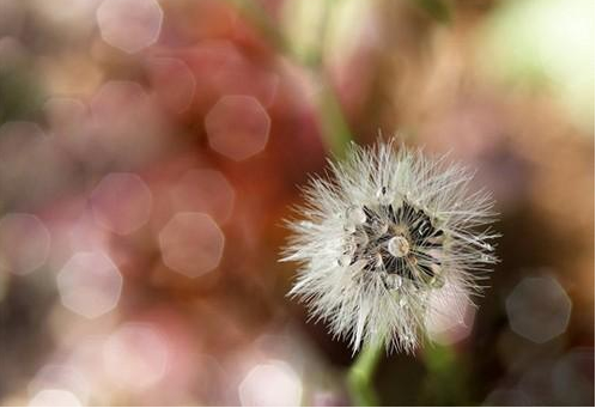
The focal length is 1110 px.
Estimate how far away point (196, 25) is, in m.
0.155
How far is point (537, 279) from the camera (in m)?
0.154
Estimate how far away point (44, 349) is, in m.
0.154
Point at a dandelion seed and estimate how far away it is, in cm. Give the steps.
Location: (388, 244)
Edges: (309, 309), (469, 175)
Span in pixels = sqrt((469 - 309)^2 + (309 - 175)^2) = 209 px
Real span ≈ 2.4 cm
Depth = focal length * real span / span in pixels = 1110 * 2.4 / 209 = 12.7 cm
